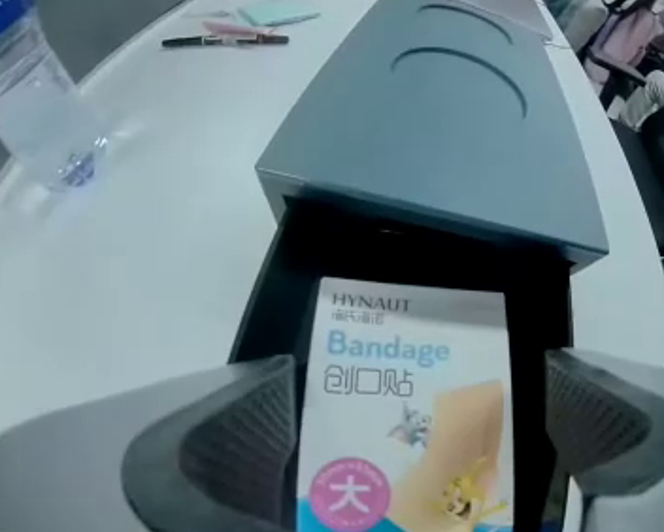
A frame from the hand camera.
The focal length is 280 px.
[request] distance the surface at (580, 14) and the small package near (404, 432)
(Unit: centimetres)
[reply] 133.9
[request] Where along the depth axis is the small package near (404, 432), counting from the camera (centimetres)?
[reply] 10.4
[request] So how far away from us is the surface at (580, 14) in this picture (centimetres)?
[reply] 51.2
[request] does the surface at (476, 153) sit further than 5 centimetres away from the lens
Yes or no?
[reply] Yes
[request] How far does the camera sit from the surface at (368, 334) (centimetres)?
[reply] 11.8
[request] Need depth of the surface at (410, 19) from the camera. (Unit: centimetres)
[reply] 14.9
